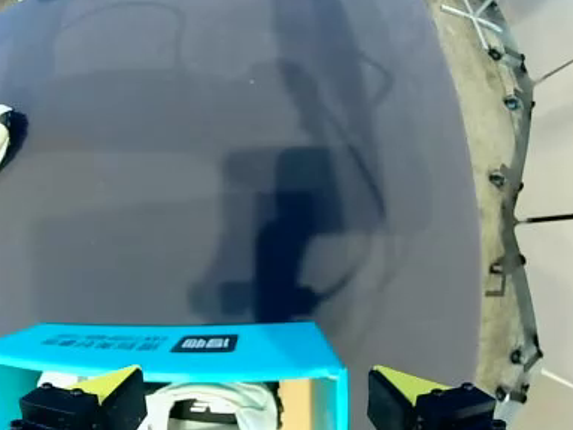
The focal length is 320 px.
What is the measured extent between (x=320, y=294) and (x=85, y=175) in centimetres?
32.2

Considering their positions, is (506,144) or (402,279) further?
(506,144)

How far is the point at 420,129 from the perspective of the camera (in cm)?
37.4

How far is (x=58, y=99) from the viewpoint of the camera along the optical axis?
1.138 ft

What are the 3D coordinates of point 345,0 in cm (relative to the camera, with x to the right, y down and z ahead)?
(9.5, -32.6, 39.2)

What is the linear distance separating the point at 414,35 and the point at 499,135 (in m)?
1.143

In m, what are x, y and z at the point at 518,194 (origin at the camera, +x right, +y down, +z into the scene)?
(0.975, -0.116, 1.063)

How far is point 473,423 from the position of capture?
62 mm

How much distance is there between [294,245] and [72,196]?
285 millimetres

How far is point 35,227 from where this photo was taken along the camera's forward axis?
32.5 centimetres

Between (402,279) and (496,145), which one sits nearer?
(402,279)

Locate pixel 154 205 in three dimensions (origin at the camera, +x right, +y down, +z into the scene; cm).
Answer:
(-15.0, -1.4, 34.0)

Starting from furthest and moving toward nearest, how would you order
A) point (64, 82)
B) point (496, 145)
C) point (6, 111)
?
point (496, 145) > point (64, 82) > point (6, 111)

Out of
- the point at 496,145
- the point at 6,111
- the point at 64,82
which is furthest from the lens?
the point at 496,145

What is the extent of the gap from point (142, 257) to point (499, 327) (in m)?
1.407

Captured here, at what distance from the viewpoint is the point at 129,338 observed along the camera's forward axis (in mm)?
274

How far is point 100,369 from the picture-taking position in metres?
0.186

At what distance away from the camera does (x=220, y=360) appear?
0.217 metres

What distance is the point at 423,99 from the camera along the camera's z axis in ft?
1.246

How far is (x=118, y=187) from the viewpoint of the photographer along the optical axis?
1.113 ft

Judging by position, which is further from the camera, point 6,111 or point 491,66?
point 491,66

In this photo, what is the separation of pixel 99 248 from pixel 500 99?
1.704 metres

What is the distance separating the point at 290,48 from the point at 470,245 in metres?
0.343
